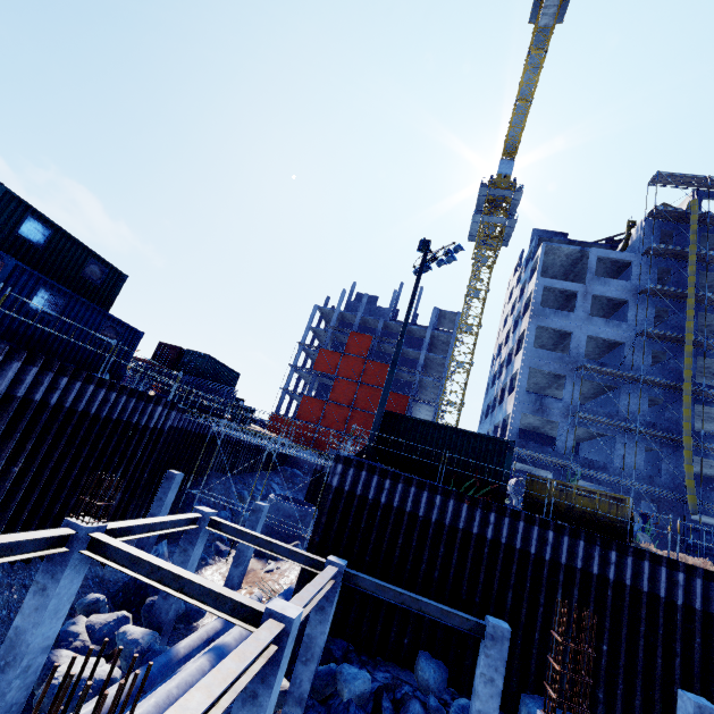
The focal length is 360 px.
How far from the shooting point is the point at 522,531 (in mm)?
13052

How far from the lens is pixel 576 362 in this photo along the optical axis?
98.8 ft

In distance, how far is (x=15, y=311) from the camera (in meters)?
12.0

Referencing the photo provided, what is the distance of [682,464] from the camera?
26526mm

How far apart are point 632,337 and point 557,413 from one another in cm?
924

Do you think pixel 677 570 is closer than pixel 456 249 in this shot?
Yes

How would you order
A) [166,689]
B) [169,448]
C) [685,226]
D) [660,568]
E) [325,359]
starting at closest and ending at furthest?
1. [166,689]
2. [660,568]
3. [169,448]
4. [685,226]
5. [325,359]

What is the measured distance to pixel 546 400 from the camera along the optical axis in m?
29.5

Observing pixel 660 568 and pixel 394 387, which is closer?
pixel 660 568

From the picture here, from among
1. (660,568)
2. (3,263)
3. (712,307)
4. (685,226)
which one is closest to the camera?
(3,263)

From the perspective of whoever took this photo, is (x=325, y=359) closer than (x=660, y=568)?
No

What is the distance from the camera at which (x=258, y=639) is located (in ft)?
19.5

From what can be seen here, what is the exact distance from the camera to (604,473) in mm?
25570

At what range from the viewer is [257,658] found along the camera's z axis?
19.8ft

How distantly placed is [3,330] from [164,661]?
11182 millimetres

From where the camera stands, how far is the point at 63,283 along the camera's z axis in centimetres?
1555

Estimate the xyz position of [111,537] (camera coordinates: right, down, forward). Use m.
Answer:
(-5.52, 4.07, 8.18)

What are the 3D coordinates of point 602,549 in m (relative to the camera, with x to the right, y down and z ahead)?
(8.53, 6.71, 12.59)

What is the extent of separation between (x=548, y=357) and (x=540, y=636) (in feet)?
75.8

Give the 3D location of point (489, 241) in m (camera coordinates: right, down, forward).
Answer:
(17.34, -15.06, 47.34)

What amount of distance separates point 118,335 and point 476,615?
17776 millimetres

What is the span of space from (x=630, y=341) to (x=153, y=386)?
3933 centimetres

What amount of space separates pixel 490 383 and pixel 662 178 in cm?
2619
